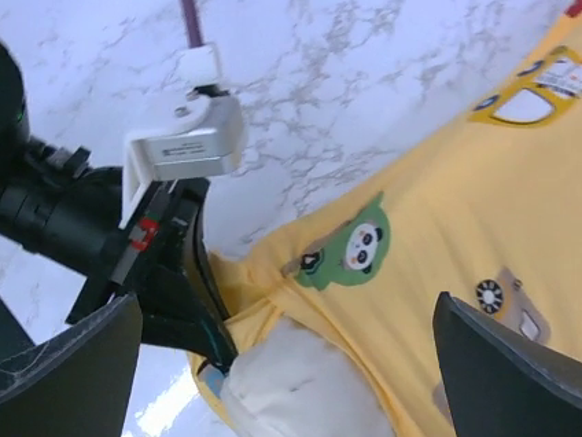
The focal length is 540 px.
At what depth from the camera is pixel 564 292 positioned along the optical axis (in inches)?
12.18

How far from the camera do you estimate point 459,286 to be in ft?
1.032

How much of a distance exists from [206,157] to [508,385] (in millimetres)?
171

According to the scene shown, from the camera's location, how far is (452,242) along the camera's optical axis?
0.322 metres

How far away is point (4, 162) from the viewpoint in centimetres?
23.7

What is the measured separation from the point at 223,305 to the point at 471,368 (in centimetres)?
23.6

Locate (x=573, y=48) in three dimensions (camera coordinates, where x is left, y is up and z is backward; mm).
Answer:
(-186, 111, -354)

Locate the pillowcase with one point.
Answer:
(516,223)

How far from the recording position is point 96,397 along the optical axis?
0.114 metres

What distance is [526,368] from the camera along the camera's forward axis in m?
0.093

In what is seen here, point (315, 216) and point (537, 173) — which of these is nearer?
point (537, 173)

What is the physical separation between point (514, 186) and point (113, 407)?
0.904 feet

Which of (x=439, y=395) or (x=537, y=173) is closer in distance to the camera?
(x=439, y=395)

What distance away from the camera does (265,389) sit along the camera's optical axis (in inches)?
11.24

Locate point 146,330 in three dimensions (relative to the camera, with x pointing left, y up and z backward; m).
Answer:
(0.087, -0.068, -0.321)

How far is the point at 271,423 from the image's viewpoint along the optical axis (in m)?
0.271

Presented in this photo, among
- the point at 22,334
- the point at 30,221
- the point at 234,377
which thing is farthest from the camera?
the point at 22,334
